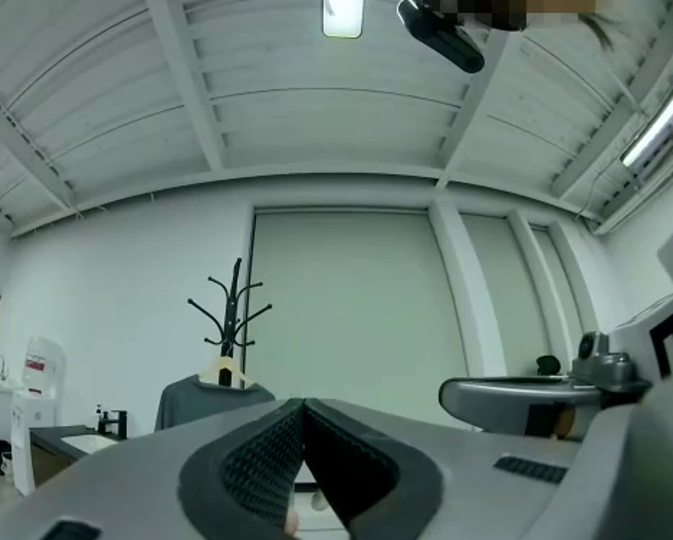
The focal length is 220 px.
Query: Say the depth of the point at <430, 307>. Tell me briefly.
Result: Somewhere near 5.2 ft.
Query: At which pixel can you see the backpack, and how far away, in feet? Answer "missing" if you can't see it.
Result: missing
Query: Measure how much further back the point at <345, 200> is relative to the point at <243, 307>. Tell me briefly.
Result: Around 1.6 ft deeper.
